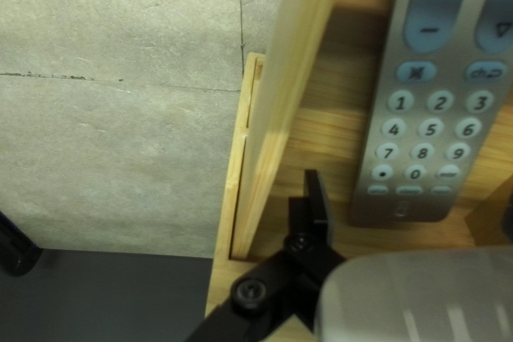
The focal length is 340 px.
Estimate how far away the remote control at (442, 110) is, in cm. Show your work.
Physical size ~ 4.9 cm
Edge pixels: (374, 95), (493, 121)
Size in the image = sqrt((493 - 374)**2 + (121 - 95)**2) = 122 px
Distance from the camera = focal length * physical size / size in the image = 340 * 4.9 / 122 = 13.7 cm
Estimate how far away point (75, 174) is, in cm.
35.6
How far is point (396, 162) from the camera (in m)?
0.15
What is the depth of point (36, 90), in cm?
27.2
